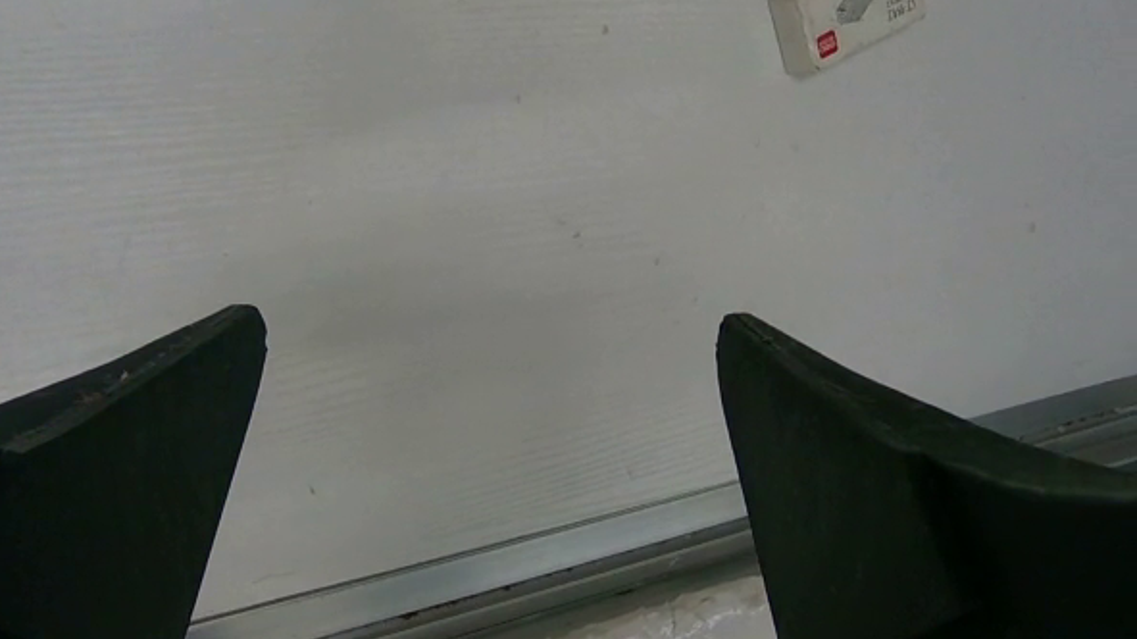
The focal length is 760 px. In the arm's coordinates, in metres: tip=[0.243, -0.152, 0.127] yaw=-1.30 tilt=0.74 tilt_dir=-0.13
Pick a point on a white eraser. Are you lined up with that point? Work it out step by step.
White eraser: at (864, 0)
Spot straight below the gripper: (386, 224)
Error right in the image ≈ 0.172 m
Error up in the image ≈ 0.076 m
Image right, in the arm's axes = (cos(yaw), sin(yaw)) = (cos(-1.30), sin(-1.30)) = (0.267, -0.964)
Image up, in the arm's axes = (-sin(yaw), cos(yaw)) = (0.964, 0.267)
Move = error right · image right + error up · image up = 0.172 · (0.267, -0.964) + 0.076 · (0.964, 0.267) = (0.119, -0.146) m
Target = tip + move = (0.243, -0.152) + (0.119, -0.146) = (0.362, -0.298) m
Distance to move = √(0.119² + (-0.146)²) = 0.188 m
Lined up (within 0.02 m)? 0.188 ≥ 0.02, so no
